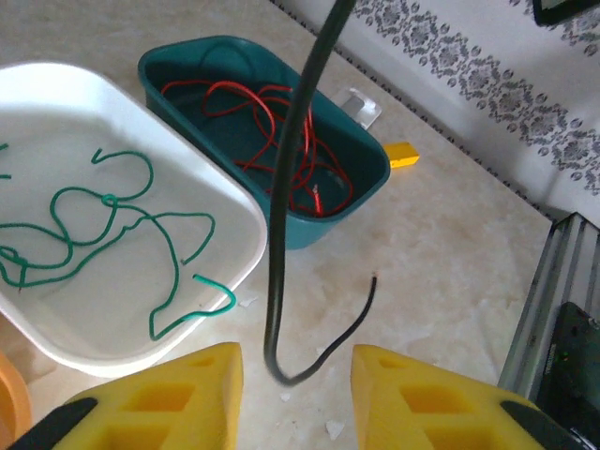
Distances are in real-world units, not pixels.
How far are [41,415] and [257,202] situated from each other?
193 mm

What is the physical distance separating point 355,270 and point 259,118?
0.700 feet

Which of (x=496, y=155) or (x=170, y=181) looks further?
(x=496, y=155)

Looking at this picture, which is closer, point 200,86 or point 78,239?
point 78,239

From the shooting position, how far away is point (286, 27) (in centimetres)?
60.7

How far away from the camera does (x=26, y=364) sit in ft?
0.750

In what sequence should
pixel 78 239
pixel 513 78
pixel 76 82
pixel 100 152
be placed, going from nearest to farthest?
pixel 78 239, pixel 76 82, pixel 100 152, pixel 513 78

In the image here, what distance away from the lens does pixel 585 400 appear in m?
0.337

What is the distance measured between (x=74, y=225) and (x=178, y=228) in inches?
3.10

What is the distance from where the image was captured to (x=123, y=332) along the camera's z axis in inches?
10.05

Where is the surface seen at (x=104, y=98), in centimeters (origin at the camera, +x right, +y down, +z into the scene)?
(-16.0, -11.0, 31.0)

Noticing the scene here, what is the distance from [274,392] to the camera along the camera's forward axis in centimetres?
26.9

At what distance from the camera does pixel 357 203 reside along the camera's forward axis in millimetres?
317

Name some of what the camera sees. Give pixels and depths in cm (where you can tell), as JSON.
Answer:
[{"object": "table", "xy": [451, 244], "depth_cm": 43.1}, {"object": "hanging black cable", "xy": [281, 235]}, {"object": "red cable", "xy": [273, 121]}, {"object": "green cable", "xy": [112, 202]}]

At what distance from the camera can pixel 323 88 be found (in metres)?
0.535

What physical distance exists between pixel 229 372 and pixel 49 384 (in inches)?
8.37

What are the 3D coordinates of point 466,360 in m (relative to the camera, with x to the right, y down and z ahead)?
(0.161, 0.124, 0.342)

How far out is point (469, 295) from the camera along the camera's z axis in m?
0.392
